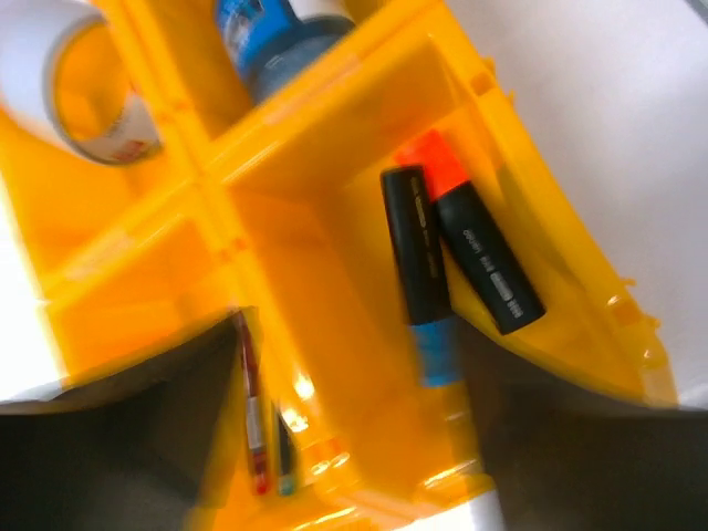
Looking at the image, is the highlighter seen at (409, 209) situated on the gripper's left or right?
Right.
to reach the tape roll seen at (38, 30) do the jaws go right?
No.
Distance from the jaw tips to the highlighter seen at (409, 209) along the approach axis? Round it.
Approx. 7 cm.
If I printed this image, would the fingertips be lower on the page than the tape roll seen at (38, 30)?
Yes.
